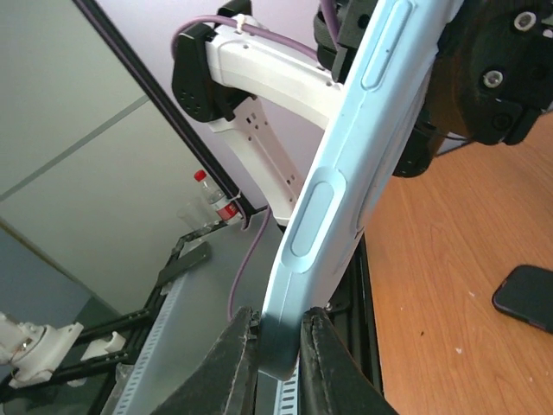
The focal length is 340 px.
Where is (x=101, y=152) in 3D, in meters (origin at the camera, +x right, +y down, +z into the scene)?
(-0.551, -0.168, 1.060)

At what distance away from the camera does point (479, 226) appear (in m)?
0.515

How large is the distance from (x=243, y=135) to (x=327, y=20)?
205 mm

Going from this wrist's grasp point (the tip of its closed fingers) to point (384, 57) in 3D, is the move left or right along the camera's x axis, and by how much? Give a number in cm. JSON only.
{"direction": "right", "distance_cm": 2.1}

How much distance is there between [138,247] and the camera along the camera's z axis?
1.272 meters

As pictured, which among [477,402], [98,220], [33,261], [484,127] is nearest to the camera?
[484,127]

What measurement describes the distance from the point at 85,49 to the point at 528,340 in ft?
3.572

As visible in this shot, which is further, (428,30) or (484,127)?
(484,127)

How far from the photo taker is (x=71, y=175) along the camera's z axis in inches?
44.37

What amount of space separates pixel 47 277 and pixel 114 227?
200.7 cm

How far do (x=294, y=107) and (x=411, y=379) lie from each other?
1.133ft

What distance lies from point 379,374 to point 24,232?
143.7 centimetres

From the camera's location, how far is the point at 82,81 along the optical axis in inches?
36.83

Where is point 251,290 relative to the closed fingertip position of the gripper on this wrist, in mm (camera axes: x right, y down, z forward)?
(-54, 143, 603)

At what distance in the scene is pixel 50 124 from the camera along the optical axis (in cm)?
102.6

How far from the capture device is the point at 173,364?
25.77 inches

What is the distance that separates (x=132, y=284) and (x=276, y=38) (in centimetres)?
132.8

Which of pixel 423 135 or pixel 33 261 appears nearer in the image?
pixel 423 135

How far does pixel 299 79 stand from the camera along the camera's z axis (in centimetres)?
30.4

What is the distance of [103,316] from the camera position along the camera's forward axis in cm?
267.5

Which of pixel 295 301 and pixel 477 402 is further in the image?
pixel 477 402

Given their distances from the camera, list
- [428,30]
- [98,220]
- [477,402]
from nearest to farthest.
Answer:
[428,30], [477,402], [98,220]

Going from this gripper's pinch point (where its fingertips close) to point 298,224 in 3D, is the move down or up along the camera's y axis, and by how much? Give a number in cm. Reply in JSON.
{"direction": "up", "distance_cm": 2.8}

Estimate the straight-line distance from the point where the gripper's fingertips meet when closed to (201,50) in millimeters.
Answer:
312

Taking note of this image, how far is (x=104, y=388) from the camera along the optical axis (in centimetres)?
71.4

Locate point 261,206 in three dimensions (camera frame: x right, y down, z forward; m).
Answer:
(-0.041, 0.001, 0.940)

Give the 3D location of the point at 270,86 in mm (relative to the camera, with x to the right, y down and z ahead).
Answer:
(-6, -117, 329)
